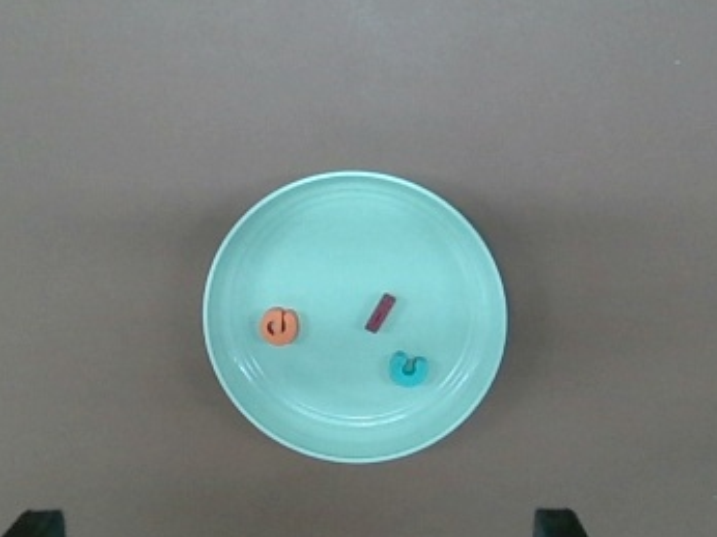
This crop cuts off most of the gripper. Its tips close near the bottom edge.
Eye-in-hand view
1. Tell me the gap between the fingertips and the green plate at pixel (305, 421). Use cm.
39.4
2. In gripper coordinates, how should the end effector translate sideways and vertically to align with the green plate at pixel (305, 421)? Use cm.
left 2.3, then down 10.6
